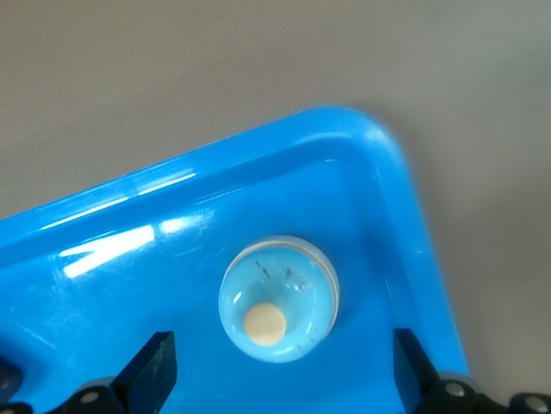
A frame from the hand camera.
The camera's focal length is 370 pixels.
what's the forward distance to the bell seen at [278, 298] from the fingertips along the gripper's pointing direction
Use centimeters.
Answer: 1.2 centimeters
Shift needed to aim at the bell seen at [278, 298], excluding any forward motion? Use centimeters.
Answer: left: 0.3 centimeters, up: 1.3 centimeters
